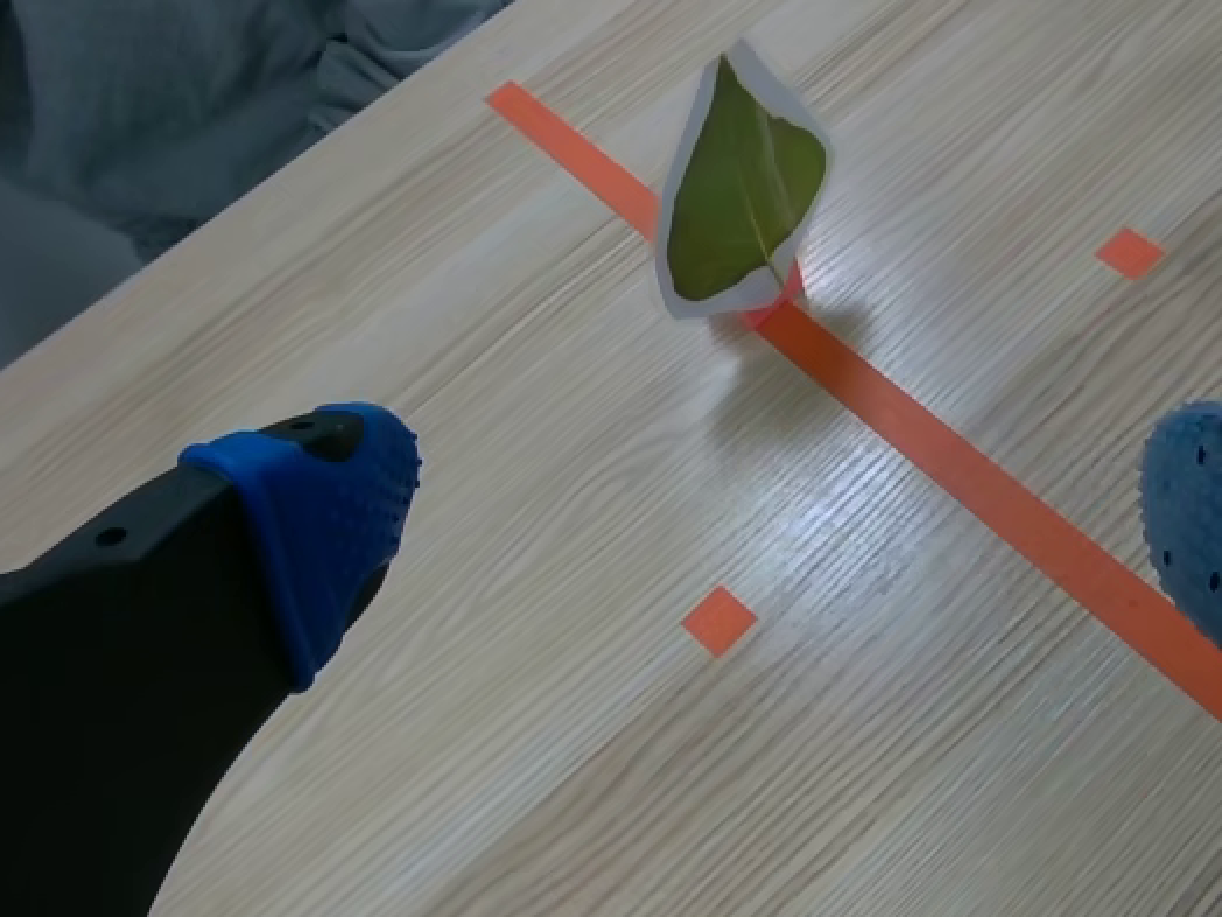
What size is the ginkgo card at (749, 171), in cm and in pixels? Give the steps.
Real size ~ 8.6 cm
Endpoints: (700, 317), (780, 81)
Size in the image = sqrt((780 - 700)**2 + (317 - 81)**2) = 249 px
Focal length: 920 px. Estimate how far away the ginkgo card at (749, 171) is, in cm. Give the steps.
Distance = focal length * real size / size in the image = 920 * 8.6 / 249 = 31.8 cm
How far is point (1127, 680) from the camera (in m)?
0.279
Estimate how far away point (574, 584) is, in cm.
34.2
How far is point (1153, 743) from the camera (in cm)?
26.9
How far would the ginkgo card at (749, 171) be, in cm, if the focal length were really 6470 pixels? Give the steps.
Distance = focal length * real size / size in the image = 6470 * 8.6 / 249 = 223.5 cm
